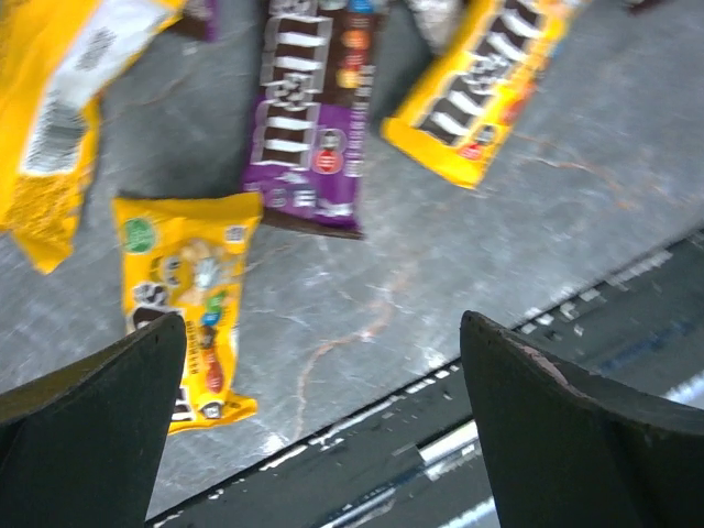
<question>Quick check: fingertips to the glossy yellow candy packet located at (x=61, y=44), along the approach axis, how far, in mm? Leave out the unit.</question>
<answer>84</answer>
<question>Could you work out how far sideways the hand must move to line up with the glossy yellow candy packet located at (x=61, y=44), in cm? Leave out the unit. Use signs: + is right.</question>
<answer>-9.0</answer>
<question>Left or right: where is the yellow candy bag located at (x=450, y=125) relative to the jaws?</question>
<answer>right</answer>
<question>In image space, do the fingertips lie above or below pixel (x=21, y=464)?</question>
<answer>above</answer>
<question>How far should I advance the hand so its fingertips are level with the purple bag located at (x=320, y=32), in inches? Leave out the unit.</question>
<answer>4.7</answer>
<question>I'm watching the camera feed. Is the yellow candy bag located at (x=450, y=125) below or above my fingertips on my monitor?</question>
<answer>above</answer>
